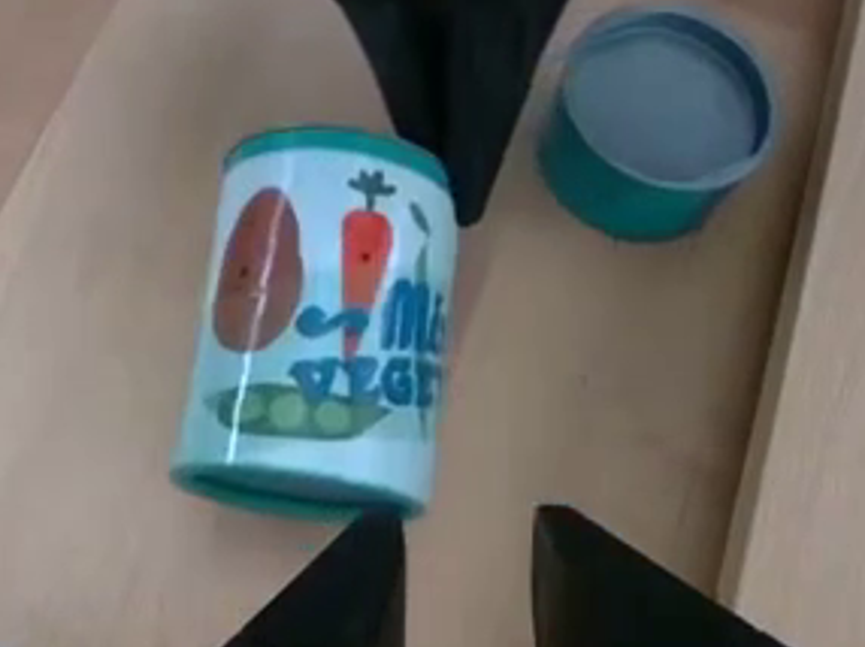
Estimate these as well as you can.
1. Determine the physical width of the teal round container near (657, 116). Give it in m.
0.072 m
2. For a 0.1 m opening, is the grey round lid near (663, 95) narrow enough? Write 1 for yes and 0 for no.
1
